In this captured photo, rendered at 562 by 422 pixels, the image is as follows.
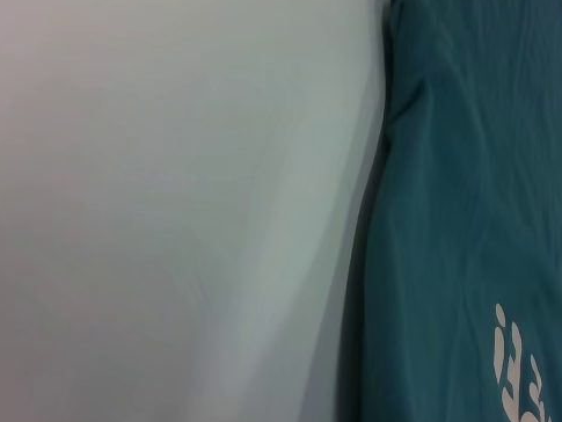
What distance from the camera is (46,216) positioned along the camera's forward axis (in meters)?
0.14

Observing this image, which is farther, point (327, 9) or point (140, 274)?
point (327, 9)

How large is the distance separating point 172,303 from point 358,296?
0.321 feet

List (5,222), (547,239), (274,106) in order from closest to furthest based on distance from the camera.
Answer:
1. (5,222)
2. (274,106)
3. (547,239)

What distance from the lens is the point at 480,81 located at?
404 millimetres

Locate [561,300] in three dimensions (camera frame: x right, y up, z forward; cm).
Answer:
(19.6, -6.3, 48.9)

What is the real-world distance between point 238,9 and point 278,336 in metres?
0.09

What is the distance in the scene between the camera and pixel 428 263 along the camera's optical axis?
291 millimetres

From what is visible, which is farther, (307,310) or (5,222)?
(307,310)

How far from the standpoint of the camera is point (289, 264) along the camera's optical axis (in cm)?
20.7

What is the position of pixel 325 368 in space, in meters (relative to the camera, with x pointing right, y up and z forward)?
(0.014, -0.049, 0.218)

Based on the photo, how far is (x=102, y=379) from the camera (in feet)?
0.47

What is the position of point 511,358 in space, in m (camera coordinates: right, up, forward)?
(0.131, -0.084, 0.397)

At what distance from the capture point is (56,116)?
0.464 feet

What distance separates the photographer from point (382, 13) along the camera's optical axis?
294mm

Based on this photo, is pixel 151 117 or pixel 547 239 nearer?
pixel 151 117

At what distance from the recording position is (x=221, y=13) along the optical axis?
19.4 centimetres

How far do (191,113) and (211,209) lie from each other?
24 millimetres

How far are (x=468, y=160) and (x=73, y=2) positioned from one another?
0.23 metres

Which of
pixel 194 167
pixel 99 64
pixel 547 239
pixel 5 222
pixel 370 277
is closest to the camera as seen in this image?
pixel 5 222

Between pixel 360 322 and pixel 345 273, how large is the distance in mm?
20

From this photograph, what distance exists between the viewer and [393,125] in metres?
0.28

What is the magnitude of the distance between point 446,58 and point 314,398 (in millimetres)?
177
